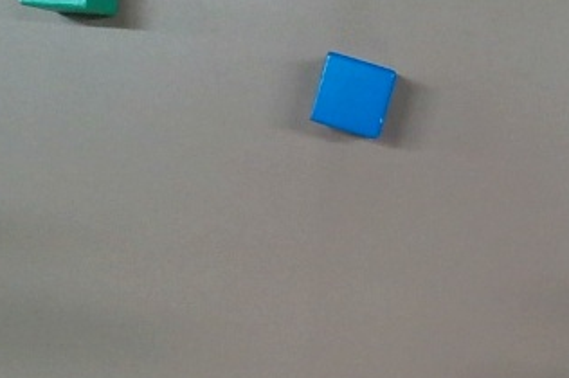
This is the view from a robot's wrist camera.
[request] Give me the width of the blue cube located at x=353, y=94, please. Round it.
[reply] About 5 cm.
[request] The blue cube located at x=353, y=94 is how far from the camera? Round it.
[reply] About 49 cm.
